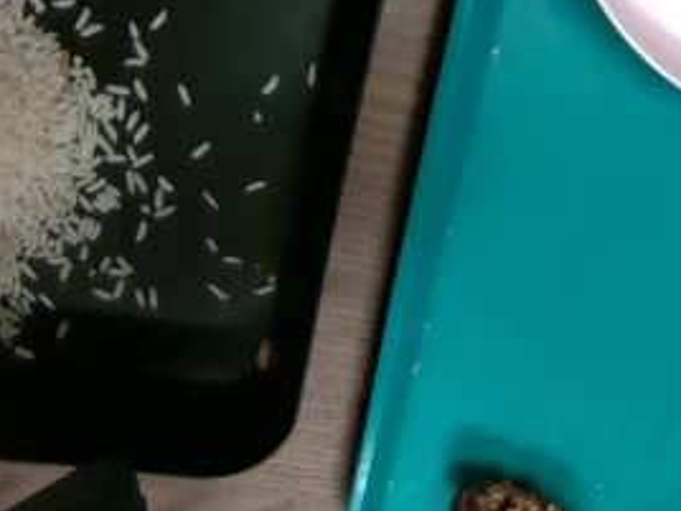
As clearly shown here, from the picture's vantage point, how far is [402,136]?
26.4cm

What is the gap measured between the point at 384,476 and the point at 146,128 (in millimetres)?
145

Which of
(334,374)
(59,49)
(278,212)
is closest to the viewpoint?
(59,49)

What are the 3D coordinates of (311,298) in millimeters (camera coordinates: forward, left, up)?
(257, 8, -13)

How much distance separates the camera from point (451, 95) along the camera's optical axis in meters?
0.25

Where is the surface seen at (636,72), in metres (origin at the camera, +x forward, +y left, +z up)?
(0.256, -0.097, 0.060)

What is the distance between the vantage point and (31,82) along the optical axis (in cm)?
25.0

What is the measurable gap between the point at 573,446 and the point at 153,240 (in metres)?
0.17

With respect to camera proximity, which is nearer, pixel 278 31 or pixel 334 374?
pixel 278 31

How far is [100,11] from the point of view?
24.5 centimetres

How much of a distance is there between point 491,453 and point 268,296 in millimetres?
102

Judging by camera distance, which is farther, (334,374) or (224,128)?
(334,374)

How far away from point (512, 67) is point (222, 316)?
0.12m

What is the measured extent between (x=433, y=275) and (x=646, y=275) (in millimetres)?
77

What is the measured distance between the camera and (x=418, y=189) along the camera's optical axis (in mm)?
256

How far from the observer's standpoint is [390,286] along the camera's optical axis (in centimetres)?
28.2

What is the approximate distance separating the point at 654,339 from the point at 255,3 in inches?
7.09

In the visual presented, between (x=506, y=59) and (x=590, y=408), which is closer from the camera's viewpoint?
(x=506, y=59)

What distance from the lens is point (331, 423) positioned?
0.30 metres

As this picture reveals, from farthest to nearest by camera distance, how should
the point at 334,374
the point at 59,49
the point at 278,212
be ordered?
the point at 334,374 → the point at 278,212 → the point at 59,49

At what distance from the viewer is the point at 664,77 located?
25.7 cm

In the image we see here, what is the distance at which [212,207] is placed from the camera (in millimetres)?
267

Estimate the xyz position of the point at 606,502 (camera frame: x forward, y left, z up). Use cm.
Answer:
(31.4, -10.3, -9.6)
